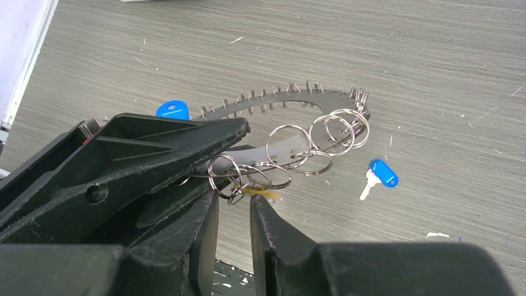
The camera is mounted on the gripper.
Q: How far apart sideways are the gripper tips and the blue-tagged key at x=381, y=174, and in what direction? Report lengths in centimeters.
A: right: 21.8 centimeters
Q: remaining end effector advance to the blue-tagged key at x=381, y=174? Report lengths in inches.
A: around 7.2 inches
